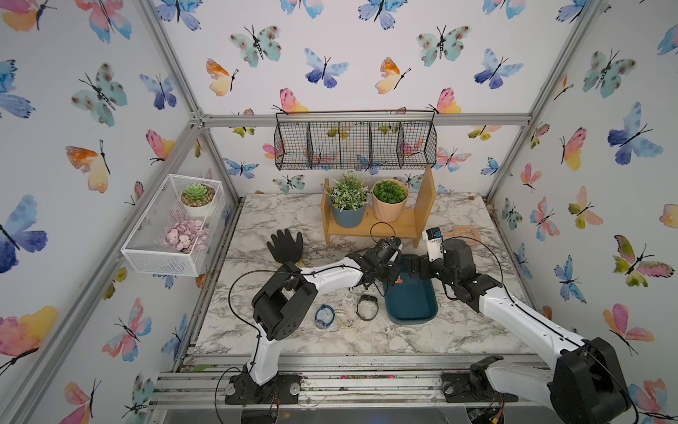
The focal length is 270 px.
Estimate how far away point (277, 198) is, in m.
1.235
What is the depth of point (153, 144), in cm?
77.5
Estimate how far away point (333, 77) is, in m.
0.873
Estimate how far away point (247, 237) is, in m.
1.096
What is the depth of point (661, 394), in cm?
56.6
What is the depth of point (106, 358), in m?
0.622
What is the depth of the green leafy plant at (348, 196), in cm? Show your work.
Opposite edges: (329, 196), (366, 196)
Actual size ≈ 13.3 cm
Apparent size = 366 − 329 = 37 px
Depth = focal length × actual size ÷ apparent size = 270 × 13.3 ÷ 37 = 97.1 cm
